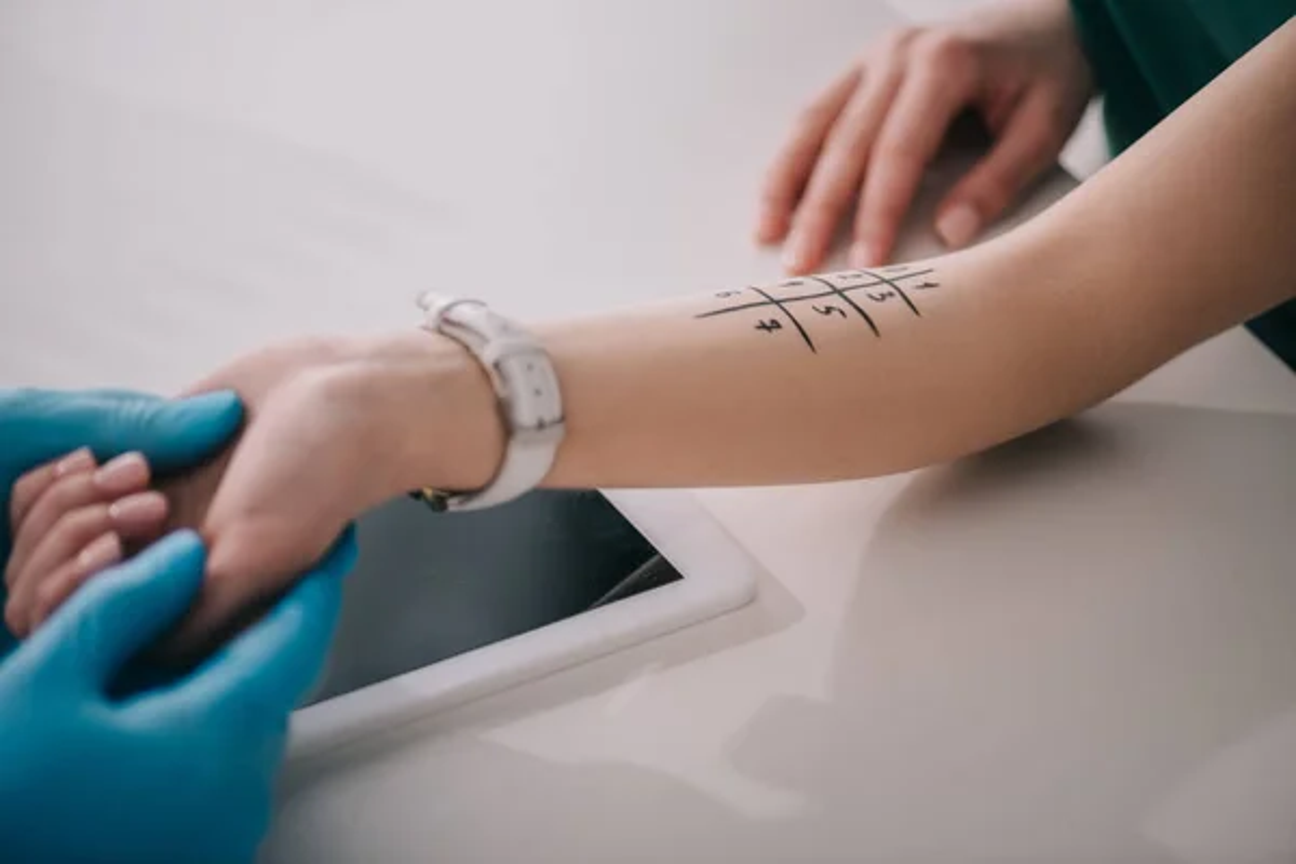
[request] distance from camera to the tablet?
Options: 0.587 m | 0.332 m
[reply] 0.587 m
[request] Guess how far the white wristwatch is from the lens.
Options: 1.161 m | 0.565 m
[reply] 0.565 m
